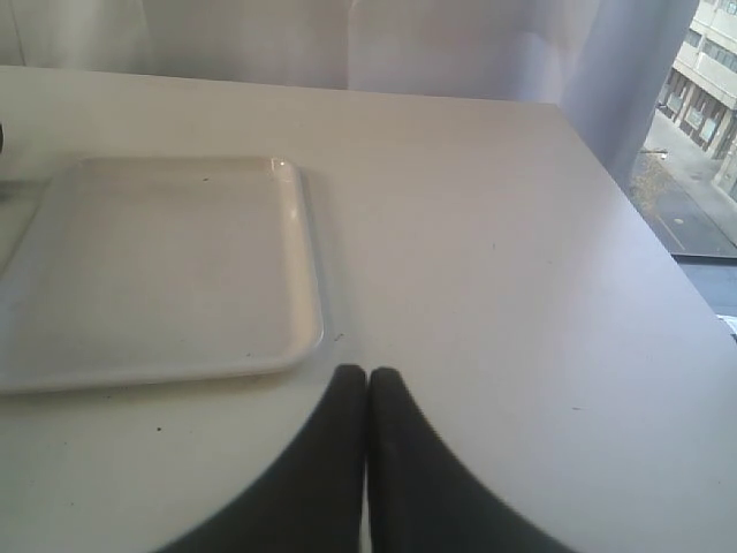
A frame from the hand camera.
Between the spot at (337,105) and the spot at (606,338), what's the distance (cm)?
42.7
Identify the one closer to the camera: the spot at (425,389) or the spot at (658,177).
spot at (425,389)
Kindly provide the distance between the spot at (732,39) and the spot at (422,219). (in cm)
232.3
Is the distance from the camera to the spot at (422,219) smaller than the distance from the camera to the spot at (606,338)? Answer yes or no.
no
